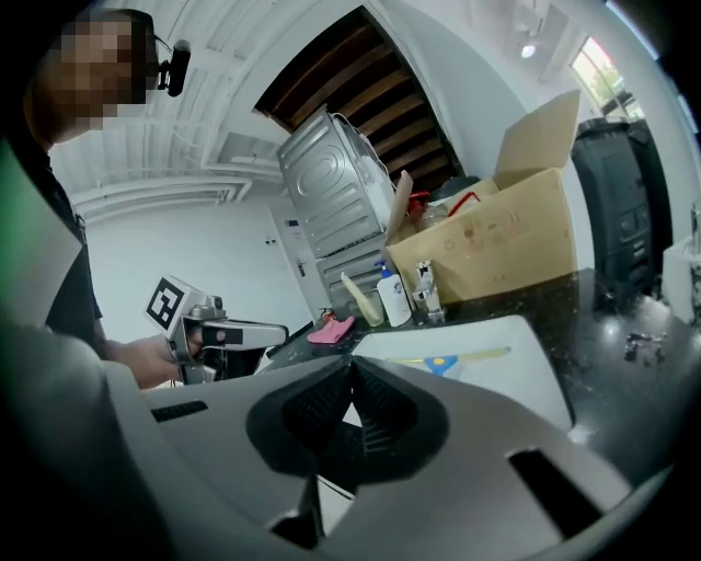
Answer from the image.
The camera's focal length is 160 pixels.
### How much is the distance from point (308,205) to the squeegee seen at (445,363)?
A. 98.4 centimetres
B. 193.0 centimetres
A

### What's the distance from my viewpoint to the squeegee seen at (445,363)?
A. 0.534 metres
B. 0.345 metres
B

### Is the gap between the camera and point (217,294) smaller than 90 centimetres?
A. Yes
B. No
B

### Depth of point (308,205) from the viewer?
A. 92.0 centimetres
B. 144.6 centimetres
A

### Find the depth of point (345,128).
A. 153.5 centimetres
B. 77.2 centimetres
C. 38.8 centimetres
B

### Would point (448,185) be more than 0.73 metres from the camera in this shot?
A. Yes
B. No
A

